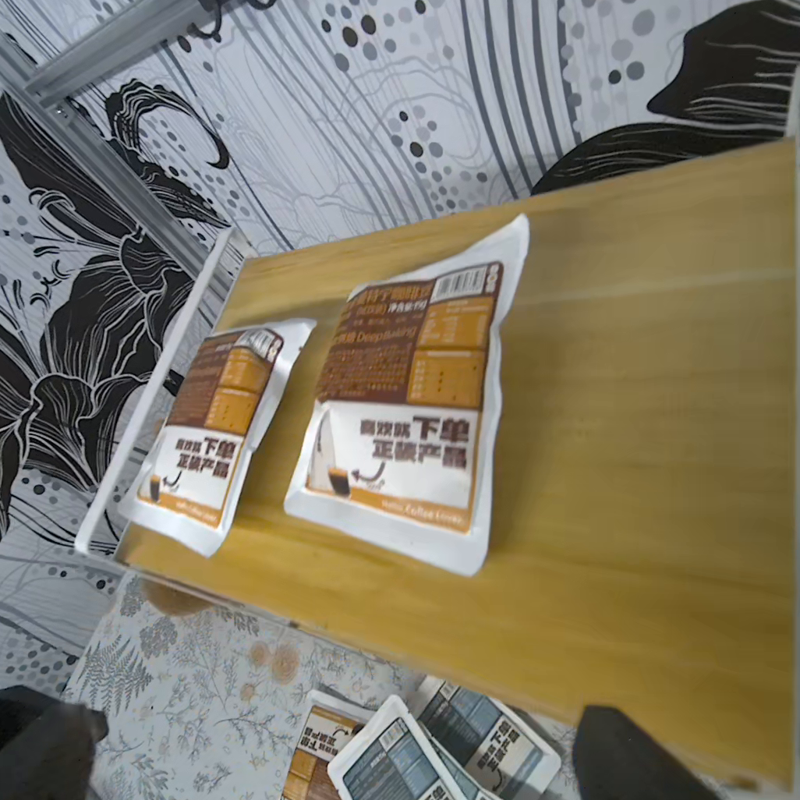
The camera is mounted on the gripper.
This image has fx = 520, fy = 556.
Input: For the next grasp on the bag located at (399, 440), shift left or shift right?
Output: Right.
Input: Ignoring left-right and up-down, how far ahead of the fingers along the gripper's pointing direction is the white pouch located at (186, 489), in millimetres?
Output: Approximately 147 mm.
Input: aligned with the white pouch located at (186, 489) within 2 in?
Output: No.
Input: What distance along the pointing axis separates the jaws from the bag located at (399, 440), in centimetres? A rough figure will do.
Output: Approximately 11 cm.
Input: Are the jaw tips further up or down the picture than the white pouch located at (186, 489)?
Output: Down.
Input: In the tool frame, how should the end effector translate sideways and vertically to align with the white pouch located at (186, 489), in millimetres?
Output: Left: 71 mm, down: 43 mm.
